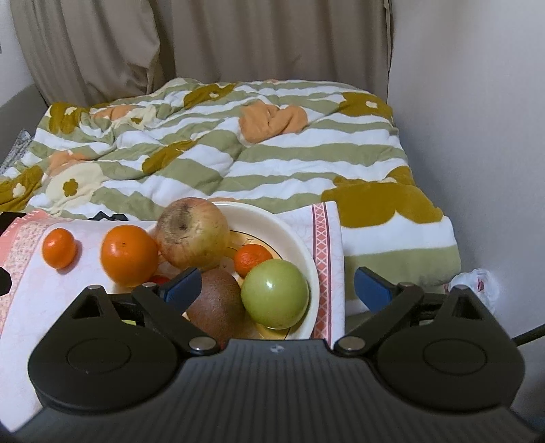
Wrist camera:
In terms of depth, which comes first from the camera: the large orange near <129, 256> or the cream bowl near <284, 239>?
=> large orange
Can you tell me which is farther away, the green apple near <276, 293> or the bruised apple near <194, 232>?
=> bruised apple
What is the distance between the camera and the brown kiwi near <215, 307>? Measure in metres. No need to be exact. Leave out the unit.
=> 0.18
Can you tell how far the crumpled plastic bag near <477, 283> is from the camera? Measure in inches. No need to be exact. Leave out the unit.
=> 17
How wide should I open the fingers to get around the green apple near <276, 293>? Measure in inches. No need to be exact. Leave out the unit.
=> 2
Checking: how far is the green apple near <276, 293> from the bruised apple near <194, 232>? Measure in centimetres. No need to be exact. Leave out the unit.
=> 9
